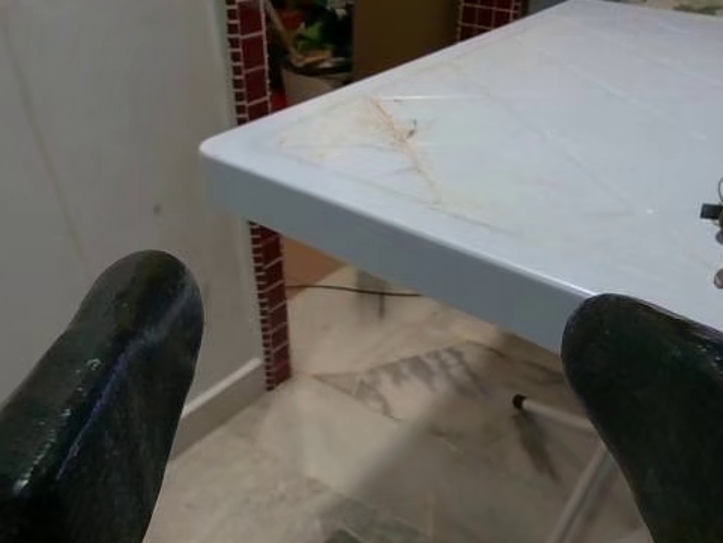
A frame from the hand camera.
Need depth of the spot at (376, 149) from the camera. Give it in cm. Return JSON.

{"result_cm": 47.3}

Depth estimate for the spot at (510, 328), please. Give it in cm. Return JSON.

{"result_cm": 35.2}

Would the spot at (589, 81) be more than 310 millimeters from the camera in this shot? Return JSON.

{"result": true}

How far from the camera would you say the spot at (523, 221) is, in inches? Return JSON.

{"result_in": 14.8}

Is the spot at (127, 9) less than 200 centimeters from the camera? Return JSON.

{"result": true}

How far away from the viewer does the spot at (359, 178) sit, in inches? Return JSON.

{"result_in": 16.9}

